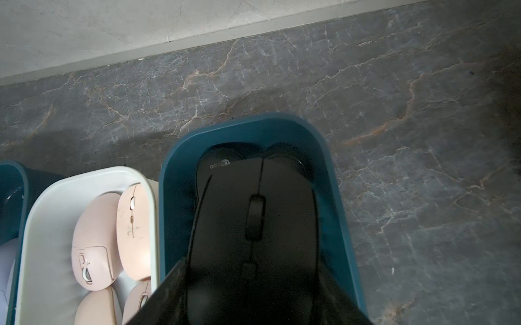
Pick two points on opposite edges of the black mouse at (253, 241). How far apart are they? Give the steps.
Real span ≈ 5.2 cm
Endpoints: (190, 241), (318, 241)
Apparent span = 318 − 190 = 128 px
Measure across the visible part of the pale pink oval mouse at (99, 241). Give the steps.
Real span ≈ 5.1 cm
Endpoints: (72, 242), (116, 241)
Apparent span = √((116 − 72)² + (242 − 241)²) = 44 px
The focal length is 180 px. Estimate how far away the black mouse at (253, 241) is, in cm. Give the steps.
Depth = focal length × real span / apparent span = 180 × 5.2 / 128 = 7.3 cm
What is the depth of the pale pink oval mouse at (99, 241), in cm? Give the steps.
Depth = focal length × real span / apparent span = 180 × 5.1 / 44 = 20.9 cm
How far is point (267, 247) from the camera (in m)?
0.072
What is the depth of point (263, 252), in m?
0.071
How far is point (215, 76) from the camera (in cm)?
26.9
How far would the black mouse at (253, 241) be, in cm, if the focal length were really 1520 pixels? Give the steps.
Depth = focal length × real span / apparent span = 1520 × 5.2 / 128 = 61.8 cm
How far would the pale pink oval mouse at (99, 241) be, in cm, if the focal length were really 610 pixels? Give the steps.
Depth = focal length × real span / apparent span = 610 × 5.1 / 44 = 70.7 cm
